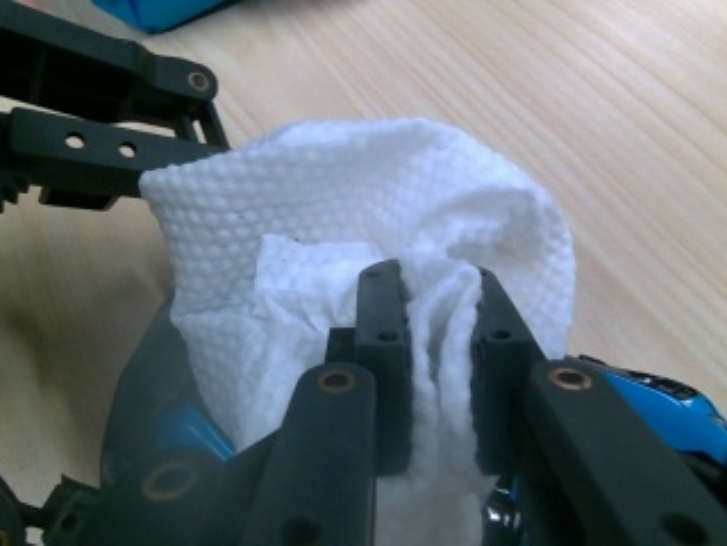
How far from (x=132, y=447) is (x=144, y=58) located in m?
0.084

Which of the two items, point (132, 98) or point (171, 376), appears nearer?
point (171, 376)

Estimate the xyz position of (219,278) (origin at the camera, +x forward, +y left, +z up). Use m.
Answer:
(0.099, 0.028, -0.001)

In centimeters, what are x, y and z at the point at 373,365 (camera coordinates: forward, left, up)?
(7.3, -0.2, -1.4)

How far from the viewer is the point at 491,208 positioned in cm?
9.9

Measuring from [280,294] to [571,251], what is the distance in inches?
2.34

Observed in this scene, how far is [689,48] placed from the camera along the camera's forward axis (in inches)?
7.80

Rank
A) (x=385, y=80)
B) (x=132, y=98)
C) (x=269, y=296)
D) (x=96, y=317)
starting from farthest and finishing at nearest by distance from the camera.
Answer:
(x=385, y=80) → (x=96, y=317) → (x=132, y=98) → (x=269, y=296)

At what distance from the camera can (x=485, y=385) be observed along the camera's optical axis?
7.4 centimetres

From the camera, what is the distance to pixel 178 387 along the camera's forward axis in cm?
9.7

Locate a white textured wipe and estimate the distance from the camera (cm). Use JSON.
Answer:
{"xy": [353, 205], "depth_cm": 10.5}

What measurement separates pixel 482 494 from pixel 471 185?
5.8cm

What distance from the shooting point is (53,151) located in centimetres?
10.1

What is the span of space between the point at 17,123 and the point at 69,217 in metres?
0.087

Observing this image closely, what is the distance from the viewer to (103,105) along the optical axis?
0.120 meters

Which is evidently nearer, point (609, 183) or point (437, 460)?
point (437, 460)

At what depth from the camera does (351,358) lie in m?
0.077

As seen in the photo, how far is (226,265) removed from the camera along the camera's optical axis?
0.099m
